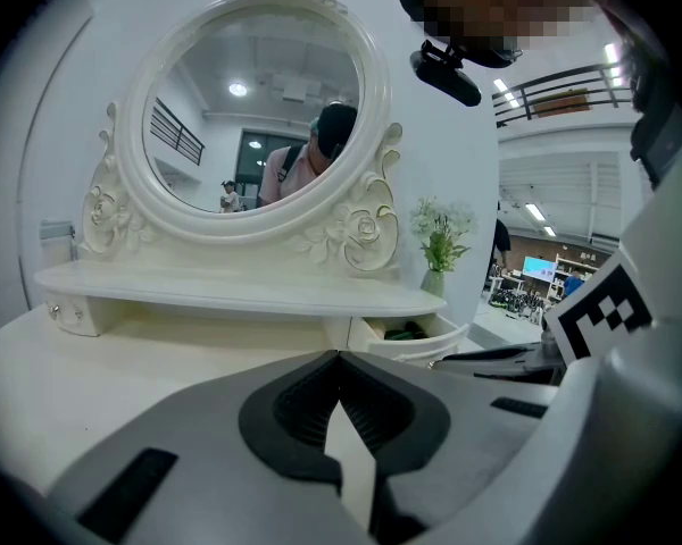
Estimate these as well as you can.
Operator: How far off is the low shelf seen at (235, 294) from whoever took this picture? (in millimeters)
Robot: about 179 mm
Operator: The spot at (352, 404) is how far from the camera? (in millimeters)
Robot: about 86 mm
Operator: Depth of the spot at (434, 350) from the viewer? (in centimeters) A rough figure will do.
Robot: about 18 cm
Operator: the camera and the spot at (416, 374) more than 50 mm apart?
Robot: yes
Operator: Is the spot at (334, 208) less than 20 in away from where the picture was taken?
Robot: yes
